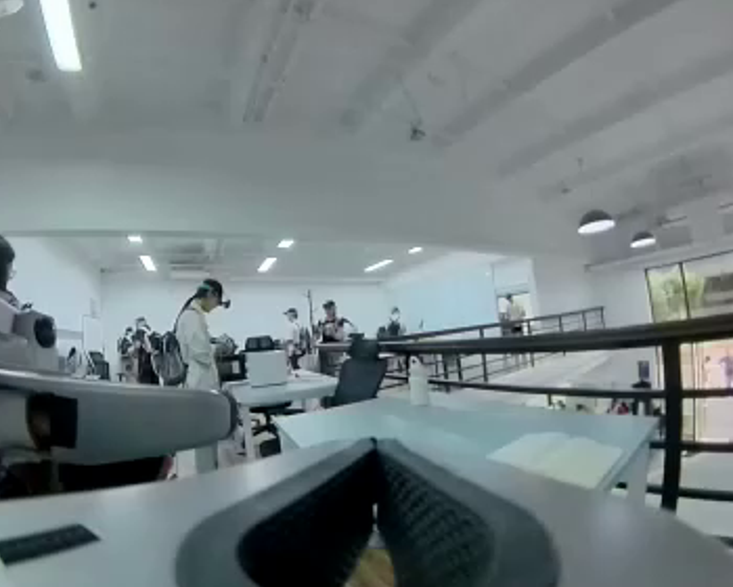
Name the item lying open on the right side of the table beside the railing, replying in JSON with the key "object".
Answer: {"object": "open book or notebook"}
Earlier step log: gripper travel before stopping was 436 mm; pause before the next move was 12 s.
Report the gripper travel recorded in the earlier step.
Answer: The gripper travel recorded was 436 mm.
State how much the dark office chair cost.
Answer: Can't tell from a photo.
Is point [532, 154] at a shallower depth than the desk located at [419, 430]? (yes/no)
Answer: No
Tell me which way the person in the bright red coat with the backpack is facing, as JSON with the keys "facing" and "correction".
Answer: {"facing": "right", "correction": "The coat is white, not bright red."}
